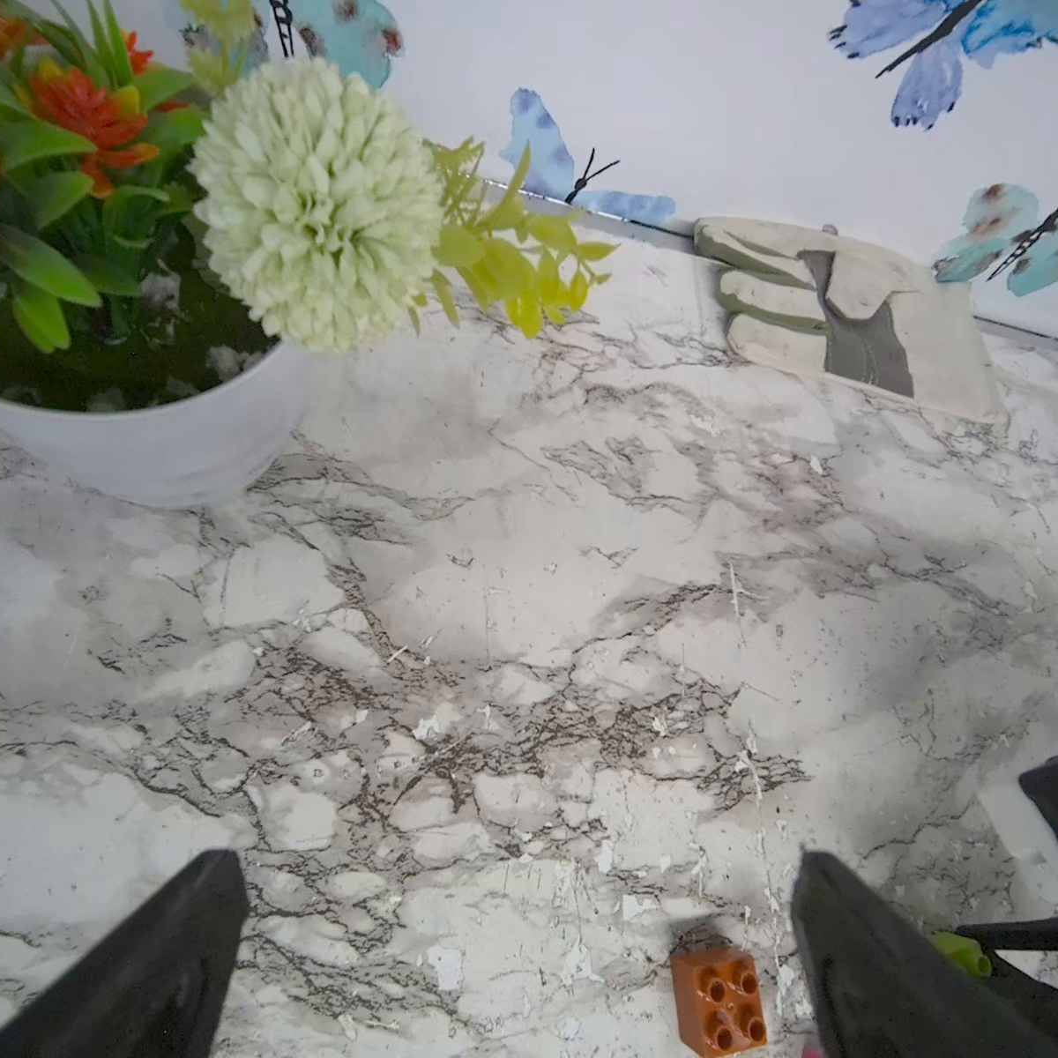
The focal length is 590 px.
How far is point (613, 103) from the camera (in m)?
0.379
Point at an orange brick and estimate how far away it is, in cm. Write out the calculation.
Pixel: (715, 979)
Endpoints: (677, 1009), (759, 995)
Span in the image = √((759 - 677)² + (1009 - 995)²) = 83 px
Actual span ≈ 3.6 cm
Depth = focal length × actual span / span in the image = 590 × 3.6 / 83 = 25.6 cm
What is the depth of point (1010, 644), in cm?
39.7
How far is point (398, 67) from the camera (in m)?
0.362
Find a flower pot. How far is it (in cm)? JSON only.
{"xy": [180, 453], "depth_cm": 19.4}
